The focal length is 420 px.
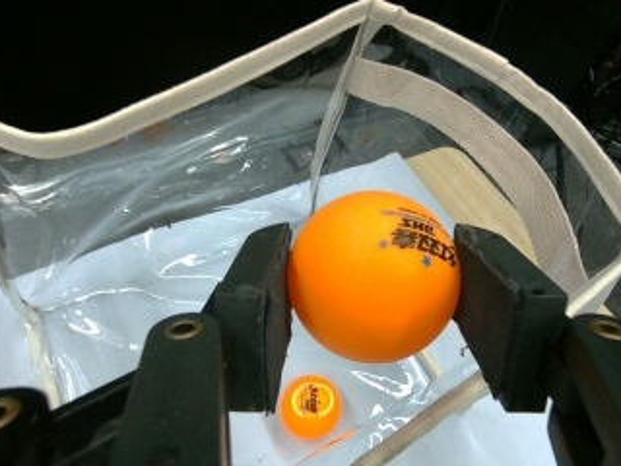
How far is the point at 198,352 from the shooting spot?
0.062 meters

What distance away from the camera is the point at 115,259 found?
1.114 feet

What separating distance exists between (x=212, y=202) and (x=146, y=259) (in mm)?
69

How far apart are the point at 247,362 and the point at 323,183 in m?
0.347

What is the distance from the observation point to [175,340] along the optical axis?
65 millimetres

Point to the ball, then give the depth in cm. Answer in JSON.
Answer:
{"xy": [311, 406], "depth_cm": 26.4}

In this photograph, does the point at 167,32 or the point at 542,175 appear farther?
the point at 167,32

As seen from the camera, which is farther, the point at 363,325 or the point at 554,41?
the point at 554,41

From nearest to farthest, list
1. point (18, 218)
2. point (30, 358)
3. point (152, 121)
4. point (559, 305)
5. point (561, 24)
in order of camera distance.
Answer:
1. point (559, 305)
2. point (152, 121)
3. point (18, 218)
4. point (30, 358)
5. point (561, 24)

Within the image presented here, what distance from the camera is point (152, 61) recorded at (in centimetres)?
56.8

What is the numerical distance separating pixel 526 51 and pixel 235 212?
1.245 meters

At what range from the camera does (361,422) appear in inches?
11.57

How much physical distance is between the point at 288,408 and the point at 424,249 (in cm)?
21.8

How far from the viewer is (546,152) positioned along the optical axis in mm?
209

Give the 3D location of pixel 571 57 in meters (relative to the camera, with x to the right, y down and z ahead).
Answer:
(0.800, -0.538, 1.234)

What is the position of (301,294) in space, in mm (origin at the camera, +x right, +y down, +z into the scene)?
(-2, 12, 86)

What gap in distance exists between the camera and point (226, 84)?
17.2 centimetres

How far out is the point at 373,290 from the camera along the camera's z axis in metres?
0.076
